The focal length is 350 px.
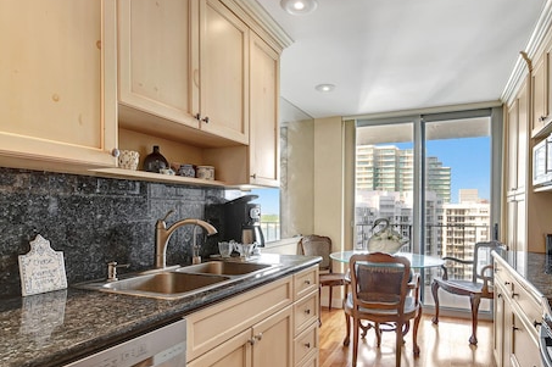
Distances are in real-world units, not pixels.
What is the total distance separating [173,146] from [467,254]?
3616 millimetres

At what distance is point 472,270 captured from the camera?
375cm

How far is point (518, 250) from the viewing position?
283cm

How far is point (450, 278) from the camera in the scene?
3.98m

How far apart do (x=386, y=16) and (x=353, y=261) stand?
1691 millimetres

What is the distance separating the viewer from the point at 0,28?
3.45ft

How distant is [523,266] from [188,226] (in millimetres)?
2018

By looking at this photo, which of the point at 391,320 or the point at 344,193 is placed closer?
the point at 391,320

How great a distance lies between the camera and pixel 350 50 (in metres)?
2.66

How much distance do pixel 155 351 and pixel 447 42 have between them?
8.59ft

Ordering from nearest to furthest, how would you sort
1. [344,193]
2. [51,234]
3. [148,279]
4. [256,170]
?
1. [51,234]
2. [148,279]
3. [256,170]
4. [344,193]

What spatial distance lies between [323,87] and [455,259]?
236 cm

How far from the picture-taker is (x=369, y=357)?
110 inches

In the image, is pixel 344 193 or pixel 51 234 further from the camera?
pixel 344 193

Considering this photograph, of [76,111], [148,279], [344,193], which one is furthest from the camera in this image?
[344,193]

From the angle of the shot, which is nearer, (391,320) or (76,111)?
(76,111)

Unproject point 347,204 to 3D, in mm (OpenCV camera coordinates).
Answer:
(975, 285, 4577)

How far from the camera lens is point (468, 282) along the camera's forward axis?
138 inches

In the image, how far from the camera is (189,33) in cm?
178

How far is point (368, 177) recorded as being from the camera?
4.55m

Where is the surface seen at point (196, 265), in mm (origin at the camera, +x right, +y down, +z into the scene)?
(-456, 481, 2042)

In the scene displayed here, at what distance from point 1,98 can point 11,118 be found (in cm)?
6

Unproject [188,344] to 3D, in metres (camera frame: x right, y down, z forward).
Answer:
(-0.30, 0.56, 1.20)
